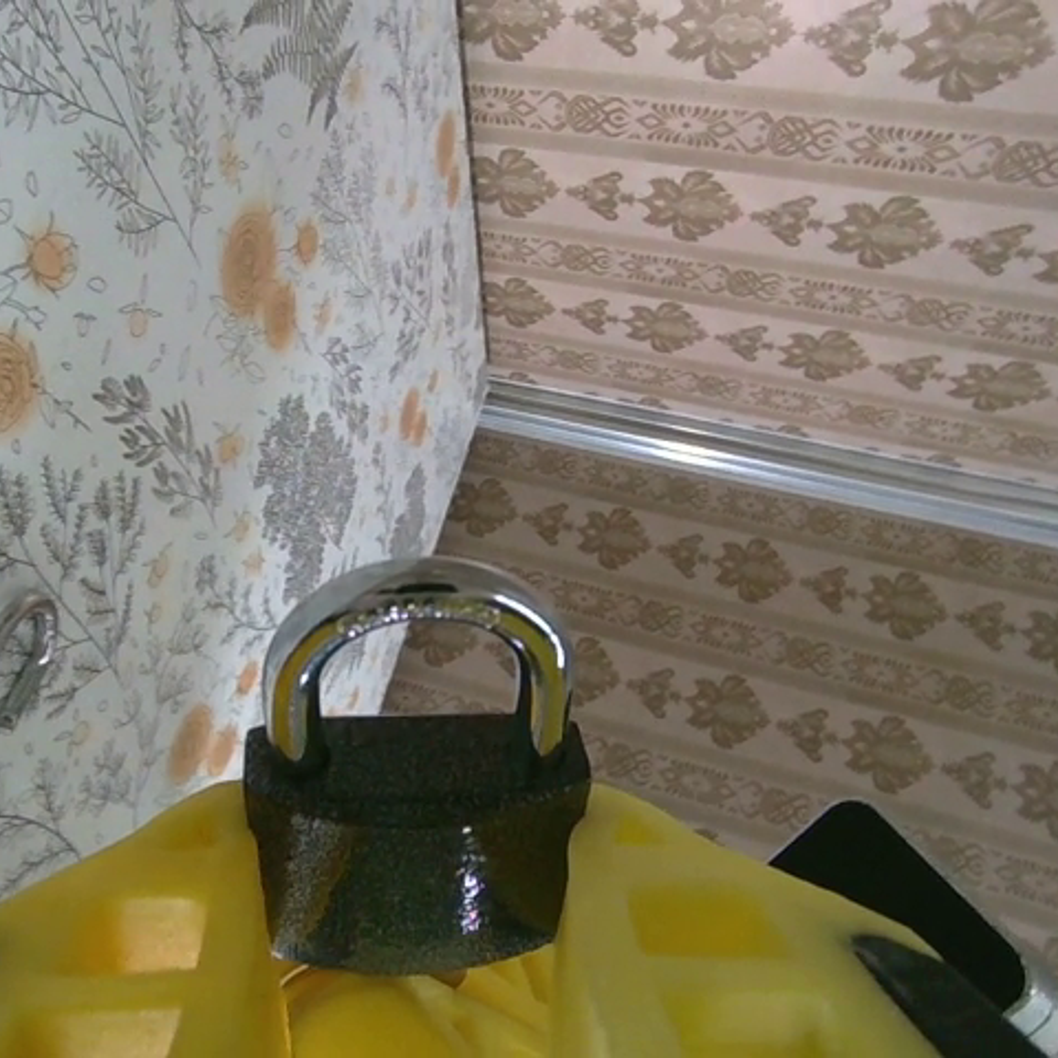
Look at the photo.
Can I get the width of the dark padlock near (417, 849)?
roughly 34 millimetres
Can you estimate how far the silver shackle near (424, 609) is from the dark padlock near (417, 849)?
roughly 23 millimetres
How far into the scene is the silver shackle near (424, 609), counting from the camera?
roughly 79 millimetres
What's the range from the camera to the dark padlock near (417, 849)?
roughly 80 millimetres
